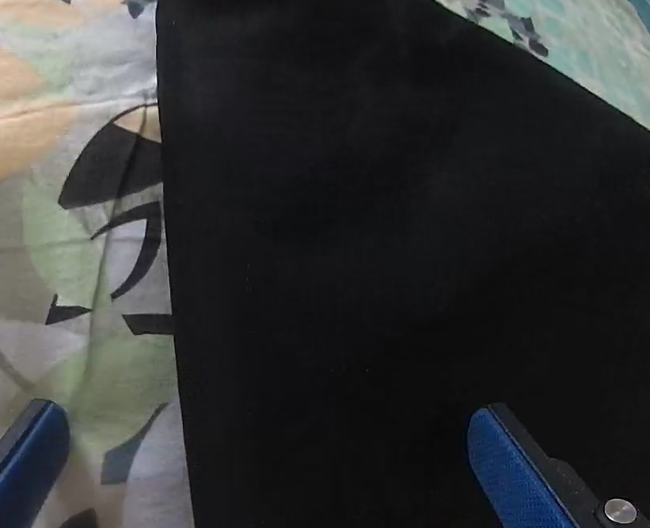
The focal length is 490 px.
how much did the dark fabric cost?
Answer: can't tell from the photo
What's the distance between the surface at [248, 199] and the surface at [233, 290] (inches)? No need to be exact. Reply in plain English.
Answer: ~1 inch
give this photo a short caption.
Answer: gripper over black cloth on a patterned sheet
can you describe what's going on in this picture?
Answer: a piece of plain black fabric is laid out over a colourful patterned cloth with pale green, peach and dark shapes. two blue gripper fingers poke in from the bottom of the view, one on the left and one on the right.
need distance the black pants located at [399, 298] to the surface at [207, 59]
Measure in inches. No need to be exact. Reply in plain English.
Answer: About 3 inches.
